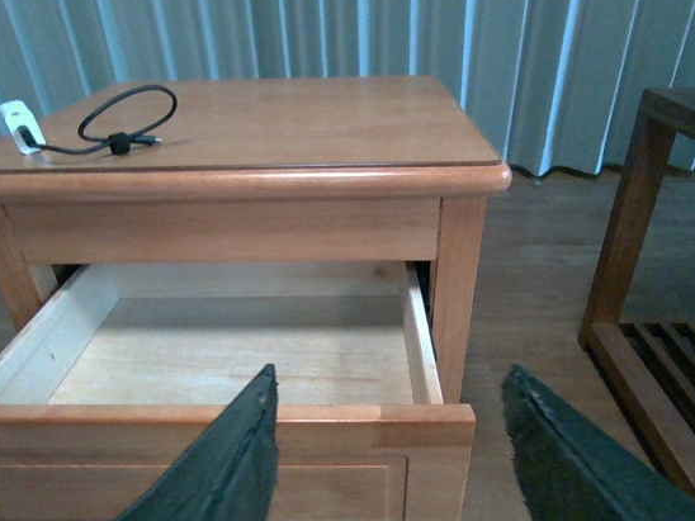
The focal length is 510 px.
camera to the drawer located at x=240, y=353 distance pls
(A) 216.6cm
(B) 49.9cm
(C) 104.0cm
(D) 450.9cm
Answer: (B) 49.9cm
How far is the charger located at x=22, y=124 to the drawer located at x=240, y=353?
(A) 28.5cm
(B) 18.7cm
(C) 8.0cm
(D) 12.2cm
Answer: (A) 28.5cm
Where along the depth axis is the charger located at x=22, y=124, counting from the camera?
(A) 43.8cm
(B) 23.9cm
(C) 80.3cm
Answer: (A) 43.8cm
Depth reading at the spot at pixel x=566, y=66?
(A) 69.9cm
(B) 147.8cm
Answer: (B) 147.8cm
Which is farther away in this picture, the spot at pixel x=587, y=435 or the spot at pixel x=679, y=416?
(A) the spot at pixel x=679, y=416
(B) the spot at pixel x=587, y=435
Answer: (A) the spot at pixel x=679, y=416
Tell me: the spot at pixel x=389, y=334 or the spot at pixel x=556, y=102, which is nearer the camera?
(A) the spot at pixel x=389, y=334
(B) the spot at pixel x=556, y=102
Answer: (A) the spot at pixel x=389, y=334
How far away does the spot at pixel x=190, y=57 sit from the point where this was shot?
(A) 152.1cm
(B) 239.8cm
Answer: (A) 152.1cm
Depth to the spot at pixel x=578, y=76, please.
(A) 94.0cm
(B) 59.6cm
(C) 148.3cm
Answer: (C) 148.3cm
